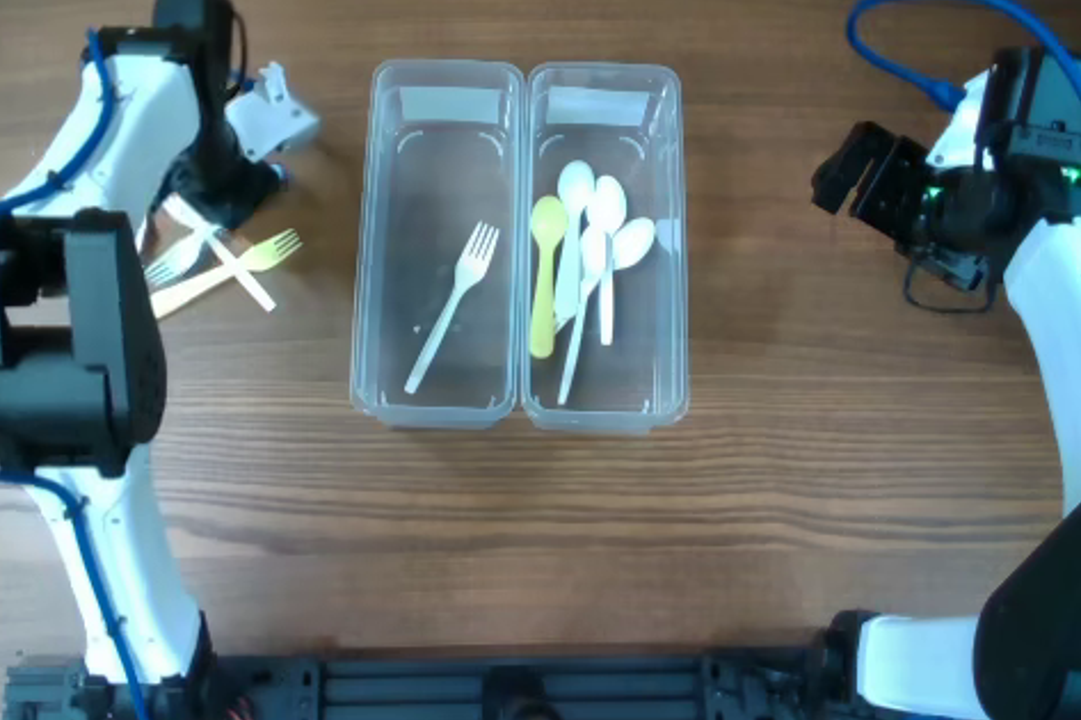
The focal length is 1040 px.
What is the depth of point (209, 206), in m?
0.849
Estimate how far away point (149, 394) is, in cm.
56.1
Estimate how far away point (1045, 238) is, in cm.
53.8
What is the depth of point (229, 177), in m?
0.832
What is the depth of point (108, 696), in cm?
67.1
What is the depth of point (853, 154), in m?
0.747
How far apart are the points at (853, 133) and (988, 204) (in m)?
0.188
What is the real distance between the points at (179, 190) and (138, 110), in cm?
24.9
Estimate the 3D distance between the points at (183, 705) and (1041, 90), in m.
0.650
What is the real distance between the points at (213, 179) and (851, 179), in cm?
48.0
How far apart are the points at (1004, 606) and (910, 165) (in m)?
0.355
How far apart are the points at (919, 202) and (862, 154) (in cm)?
6.1
